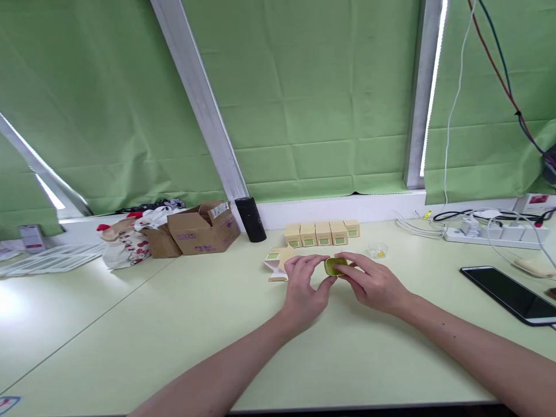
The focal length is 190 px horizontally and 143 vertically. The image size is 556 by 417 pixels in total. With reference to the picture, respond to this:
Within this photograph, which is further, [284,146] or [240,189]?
[240,189]

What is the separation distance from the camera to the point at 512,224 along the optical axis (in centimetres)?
40.0

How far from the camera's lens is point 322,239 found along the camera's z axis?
609 mm

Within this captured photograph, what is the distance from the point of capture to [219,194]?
912mm

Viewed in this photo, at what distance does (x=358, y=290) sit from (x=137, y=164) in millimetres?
1036

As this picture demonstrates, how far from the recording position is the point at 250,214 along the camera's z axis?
69.1 centimetres

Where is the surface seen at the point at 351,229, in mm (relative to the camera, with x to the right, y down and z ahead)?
(260, 100, 621)

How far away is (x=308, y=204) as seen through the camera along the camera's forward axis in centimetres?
76.6

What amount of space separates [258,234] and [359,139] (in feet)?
2.041

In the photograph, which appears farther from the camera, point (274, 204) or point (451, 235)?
point (274, 204)

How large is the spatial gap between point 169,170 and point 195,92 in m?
0.413

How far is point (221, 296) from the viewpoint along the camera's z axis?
0.485 m

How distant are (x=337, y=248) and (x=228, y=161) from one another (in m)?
0.601

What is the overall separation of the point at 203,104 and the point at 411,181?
0.876m

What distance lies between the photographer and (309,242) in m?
0.627

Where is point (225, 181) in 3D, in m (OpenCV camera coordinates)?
(-0.210, -0.147, 0.829)

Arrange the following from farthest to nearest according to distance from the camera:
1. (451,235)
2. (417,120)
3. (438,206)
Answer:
1. (438,206)
2. (417,120)
3. (451,235)

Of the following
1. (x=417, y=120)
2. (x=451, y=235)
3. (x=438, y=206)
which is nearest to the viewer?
(x=451, y=235)

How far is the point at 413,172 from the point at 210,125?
0.823 metres

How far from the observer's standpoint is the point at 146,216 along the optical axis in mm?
769

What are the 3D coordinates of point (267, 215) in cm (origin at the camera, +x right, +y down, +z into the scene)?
(-4.2, 3.8, 80.6)

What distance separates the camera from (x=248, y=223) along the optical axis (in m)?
0.703

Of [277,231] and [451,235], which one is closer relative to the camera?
[451,235]
